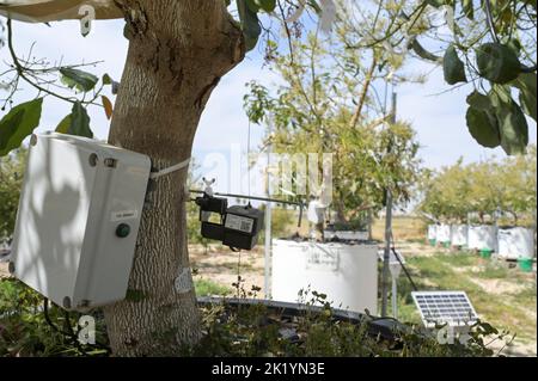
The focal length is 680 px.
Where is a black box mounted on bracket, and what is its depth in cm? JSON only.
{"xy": [230, 222], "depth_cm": 133.1}
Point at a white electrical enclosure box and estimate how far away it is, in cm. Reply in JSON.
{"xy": [79, 220], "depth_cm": 112.6}
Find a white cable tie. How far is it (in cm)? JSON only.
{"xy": [170, 170], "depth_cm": 123.2}
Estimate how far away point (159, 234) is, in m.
1.26
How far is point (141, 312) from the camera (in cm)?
125.8
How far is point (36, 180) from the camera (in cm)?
120.0
